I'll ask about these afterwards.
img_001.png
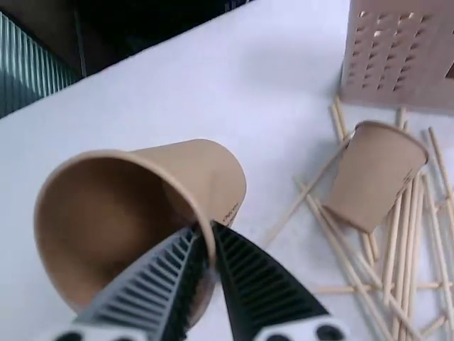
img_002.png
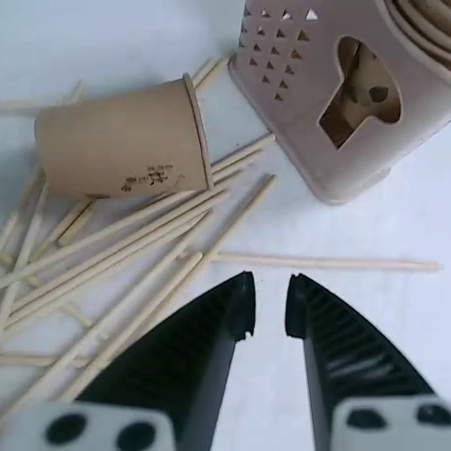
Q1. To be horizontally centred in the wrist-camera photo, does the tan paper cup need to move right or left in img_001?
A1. Left

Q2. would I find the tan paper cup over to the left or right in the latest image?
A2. Left

